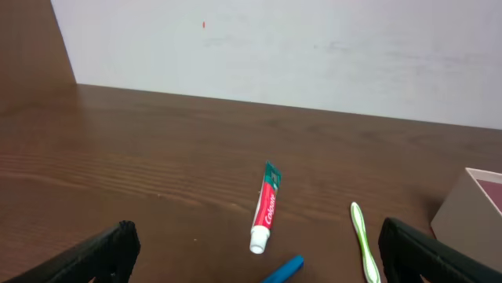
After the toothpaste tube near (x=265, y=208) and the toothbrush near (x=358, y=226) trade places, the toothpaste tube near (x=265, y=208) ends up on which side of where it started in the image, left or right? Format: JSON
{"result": "right"}
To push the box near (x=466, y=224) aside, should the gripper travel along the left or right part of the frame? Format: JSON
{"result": "right"}
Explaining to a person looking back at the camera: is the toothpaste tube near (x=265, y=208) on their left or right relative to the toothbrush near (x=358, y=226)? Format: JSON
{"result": "right"}
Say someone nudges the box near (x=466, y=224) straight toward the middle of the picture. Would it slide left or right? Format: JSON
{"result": "left"}
